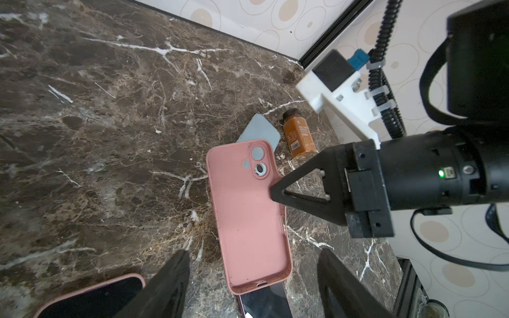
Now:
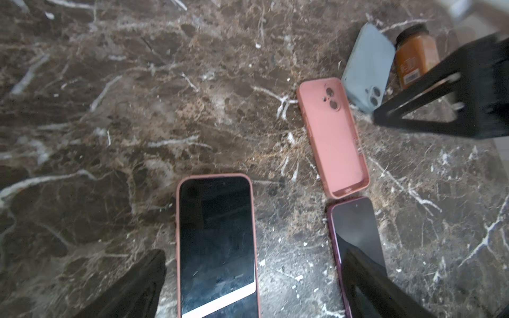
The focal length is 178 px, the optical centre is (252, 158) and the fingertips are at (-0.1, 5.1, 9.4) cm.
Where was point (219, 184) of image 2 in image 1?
[100, 295]
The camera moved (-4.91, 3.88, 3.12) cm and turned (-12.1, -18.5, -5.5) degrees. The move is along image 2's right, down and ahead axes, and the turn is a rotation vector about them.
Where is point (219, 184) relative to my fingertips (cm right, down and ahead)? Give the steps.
In image 1: (100, 295)
Lens distortion: small
Corrected for the turn = (100, 295) rotated by (12.1, 18.5, 5.5) degrees = (183, 217)
Disparity in x = 183 − 219 = -36 px
Pixels from centre = 183 − 252 = -69 px
Depth = (focal length × move right − pixels from centre × move ahead) / disparity = (178 × (-4.91) − (-69) × 3.12) / (-36) = (-873.98 − (-215.28)) / (-36) = -658.7 / (-36) = 18.3 cm
Right of the camera ≈ -3.4 cm
Down from the camera ≈ 2.4 cm
Offset = (right, down, depth) − fingertips = (-3.4, 2.4, 18.3) − (-0.1, 5.1, 9.4) = (-3.3, -2.7, 8.9) cm
Would closing now pinch that exact spot? no
